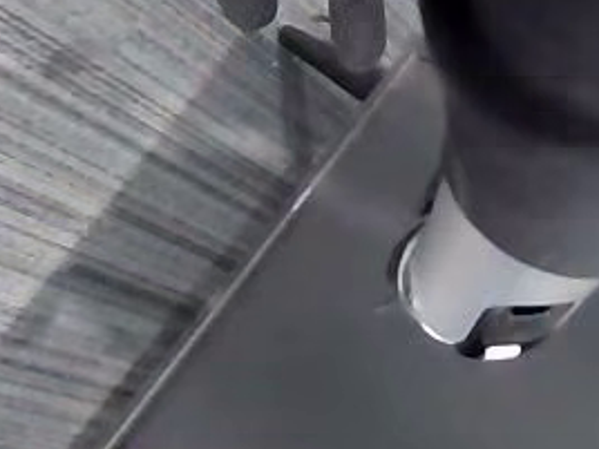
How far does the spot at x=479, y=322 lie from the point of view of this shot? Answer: About 9.1 cm
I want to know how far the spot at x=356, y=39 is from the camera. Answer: About 16.1 cm
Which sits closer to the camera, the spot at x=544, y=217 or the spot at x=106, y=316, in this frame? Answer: The spot at x=544, y=217
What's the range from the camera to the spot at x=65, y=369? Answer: About 79.4 cm
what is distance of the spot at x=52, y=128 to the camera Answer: About 65.9 cm
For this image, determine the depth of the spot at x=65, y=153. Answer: About 67.5 cm
